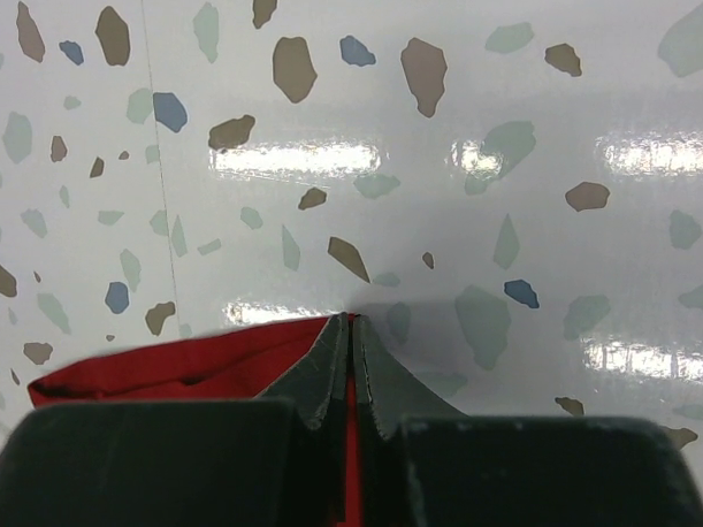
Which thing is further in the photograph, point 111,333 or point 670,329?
point 111,333

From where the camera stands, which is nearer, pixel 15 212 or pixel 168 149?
pixel 168 149

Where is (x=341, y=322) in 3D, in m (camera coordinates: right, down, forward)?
(-0.003, 0.018, 0.137)

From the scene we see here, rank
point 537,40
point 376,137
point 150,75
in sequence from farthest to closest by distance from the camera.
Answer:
point 150,75 > point 376,137 > point 537,40

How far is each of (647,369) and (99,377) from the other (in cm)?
20.9

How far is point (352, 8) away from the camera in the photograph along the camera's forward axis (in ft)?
0.424

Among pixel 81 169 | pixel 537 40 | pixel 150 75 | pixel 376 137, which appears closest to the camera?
pixel 537 40

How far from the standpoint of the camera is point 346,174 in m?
0.141

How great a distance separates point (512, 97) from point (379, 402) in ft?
0.293

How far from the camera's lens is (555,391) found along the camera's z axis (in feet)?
0.443

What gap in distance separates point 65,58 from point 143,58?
3.6cm

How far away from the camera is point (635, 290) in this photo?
121 millimetres

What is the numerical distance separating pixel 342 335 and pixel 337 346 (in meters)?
0.010

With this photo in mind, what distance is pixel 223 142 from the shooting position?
0.153 metres

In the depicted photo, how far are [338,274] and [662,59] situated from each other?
104mm

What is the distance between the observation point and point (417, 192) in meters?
0.135

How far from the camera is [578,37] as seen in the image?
112 millimetres

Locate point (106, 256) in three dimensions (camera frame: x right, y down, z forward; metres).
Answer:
(-0.100, -0.003, 0.184)

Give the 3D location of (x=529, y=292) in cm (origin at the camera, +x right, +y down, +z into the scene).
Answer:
(5.2, 0.9, 13.1)

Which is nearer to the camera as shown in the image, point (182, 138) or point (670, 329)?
point (670, 329)

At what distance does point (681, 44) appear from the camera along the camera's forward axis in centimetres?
10.6

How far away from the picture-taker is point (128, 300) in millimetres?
186

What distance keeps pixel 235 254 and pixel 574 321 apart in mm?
113
